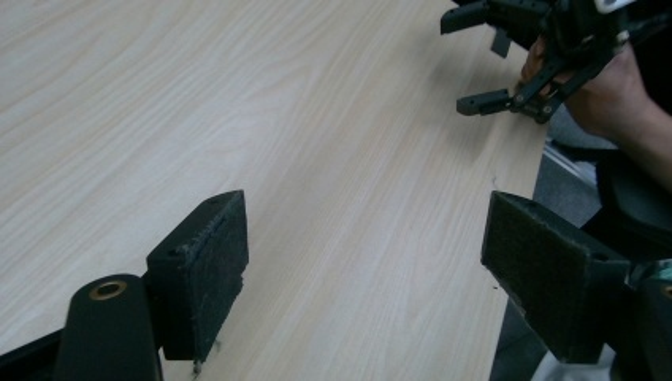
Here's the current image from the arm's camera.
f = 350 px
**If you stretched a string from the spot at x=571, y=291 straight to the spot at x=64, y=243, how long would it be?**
9.6 inches.

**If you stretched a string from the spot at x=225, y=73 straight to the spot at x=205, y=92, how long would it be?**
1.0 inches.

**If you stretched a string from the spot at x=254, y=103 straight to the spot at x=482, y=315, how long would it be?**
9.5 inches.

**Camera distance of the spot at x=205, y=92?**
10.5 inches.

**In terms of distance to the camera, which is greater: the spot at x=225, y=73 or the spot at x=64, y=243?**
The spot at x=225, y=73.

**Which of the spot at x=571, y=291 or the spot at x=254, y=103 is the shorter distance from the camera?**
The spot at x=571, y=291.

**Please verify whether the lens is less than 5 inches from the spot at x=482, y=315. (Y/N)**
N.

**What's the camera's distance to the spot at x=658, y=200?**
13.6 inches.

